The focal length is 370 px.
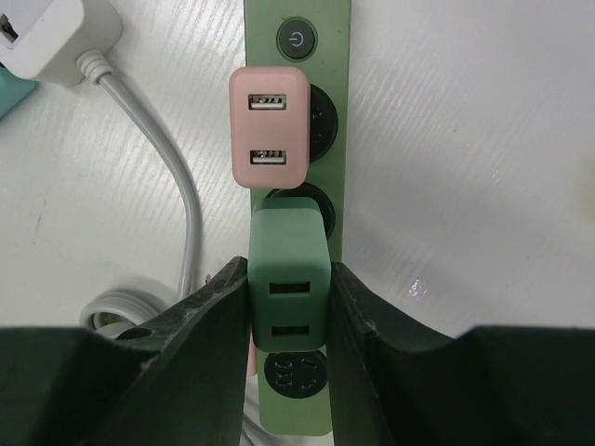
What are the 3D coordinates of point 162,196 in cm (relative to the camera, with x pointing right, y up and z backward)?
(-7.6, 1.4, -20.8)

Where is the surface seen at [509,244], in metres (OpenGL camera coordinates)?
(0.122, -0.014, -0.207)

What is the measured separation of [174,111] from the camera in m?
0.193

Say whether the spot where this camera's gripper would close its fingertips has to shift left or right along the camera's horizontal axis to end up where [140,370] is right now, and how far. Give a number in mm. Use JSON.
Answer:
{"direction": "left", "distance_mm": 18}

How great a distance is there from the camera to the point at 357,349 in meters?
0.076

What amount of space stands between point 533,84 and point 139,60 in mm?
200

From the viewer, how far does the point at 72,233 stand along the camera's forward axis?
0.716ft

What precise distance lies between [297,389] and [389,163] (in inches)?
5.42

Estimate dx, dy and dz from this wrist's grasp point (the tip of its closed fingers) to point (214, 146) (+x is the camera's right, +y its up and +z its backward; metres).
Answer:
(-0.041, 0.059, -0.049)

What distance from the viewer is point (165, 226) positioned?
0.214 m

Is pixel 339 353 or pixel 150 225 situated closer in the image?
pixel 339 353

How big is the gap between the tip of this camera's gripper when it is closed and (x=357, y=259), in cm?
7.5

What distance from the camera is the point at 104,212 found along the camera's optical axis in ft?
0.699

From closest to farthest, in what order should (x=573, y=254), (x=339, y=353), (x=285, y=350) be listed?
1. (x=339, y=353)
2. (x=285, y=350)
3. (x=573, y=254)

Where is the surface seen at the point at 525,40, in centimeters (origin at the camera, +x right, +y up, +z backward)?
(11.2, 8.7, -17.5)

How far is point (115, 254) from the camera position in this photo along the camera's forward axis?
0.221 m

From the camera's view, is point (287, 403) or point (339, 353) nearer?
point (339, 353)

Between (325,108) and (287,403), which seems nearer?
(325,108)

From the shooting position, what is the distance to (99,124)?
0.197 m

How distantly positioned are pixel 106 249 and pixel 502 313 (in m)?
0.244

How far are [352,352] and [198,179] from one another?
0.149 m

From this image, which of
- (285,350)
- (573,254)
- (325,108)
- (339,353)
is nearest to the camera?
(339,353)

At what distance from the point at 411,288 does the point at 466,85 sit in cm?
11.6

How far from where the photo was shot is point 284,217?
5.21 inches

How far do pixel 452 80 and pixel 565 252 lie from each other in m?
0.119

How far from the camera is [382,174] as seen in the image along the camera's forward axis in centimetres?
19.8

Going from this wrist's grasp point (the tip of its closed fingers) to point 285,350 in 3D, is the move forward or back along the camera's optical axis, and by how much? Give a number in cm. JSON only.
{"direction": "back", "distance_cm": 2.3}
